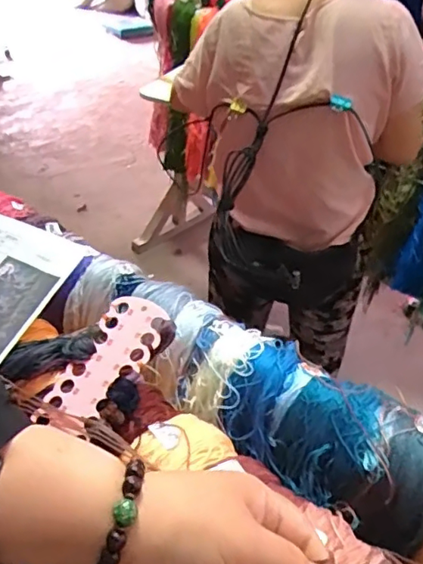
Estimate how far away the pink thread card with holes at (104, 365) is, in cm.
43.1
